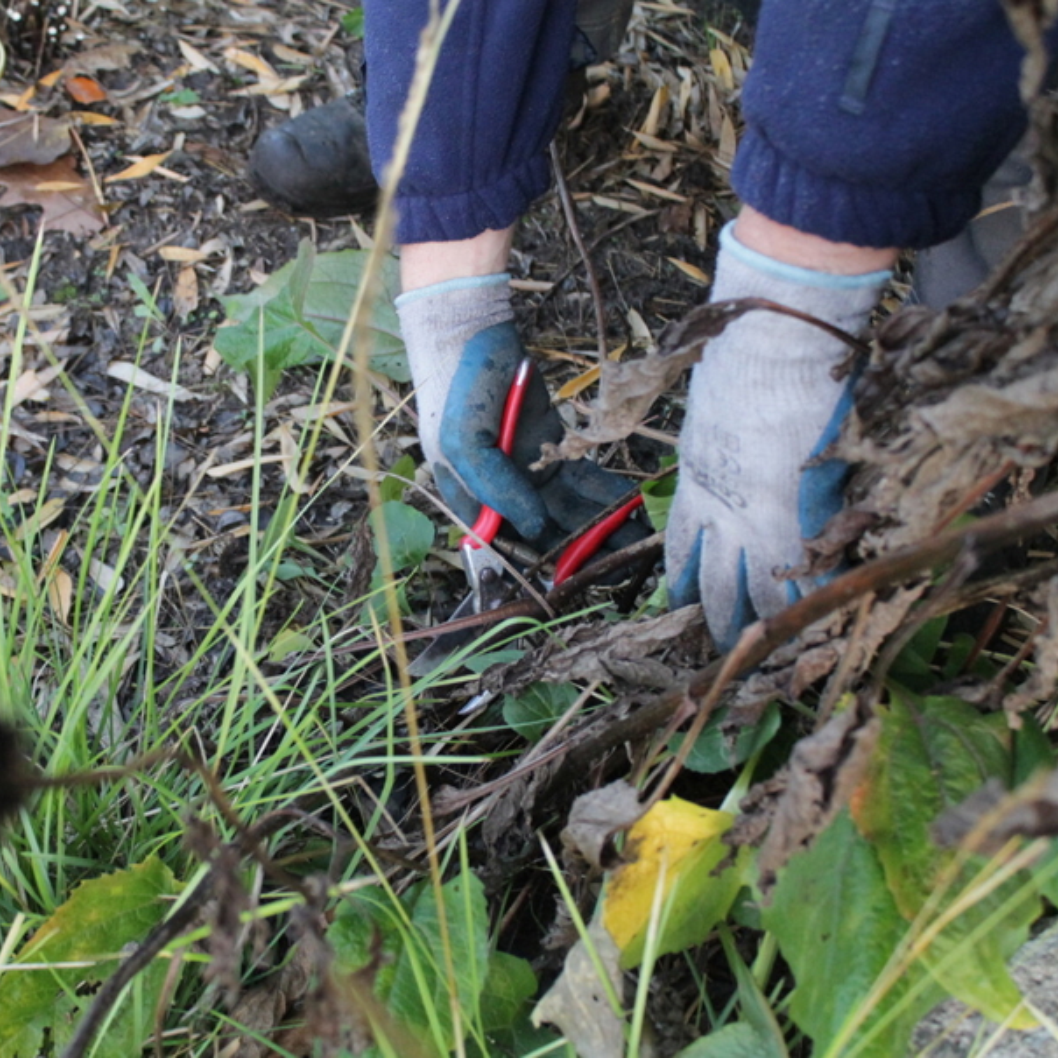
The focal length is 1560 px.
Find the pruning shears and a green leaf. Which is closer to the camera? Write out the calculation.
Pruning shears: pixel (493, 561), depth ≈ 91.3 cm
Green leaf: pixel (938, 873), depth ≈ 63.1 cm
Compare the depths: 63.1 < 91.3
Answer: green leaf
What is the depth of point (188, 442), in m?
1.084
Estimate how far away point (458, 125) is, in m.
0.870
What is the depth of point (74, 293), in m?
1.168
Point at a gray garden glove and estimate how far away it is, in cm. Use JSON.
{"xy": [761, 438], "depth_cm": 75.7}
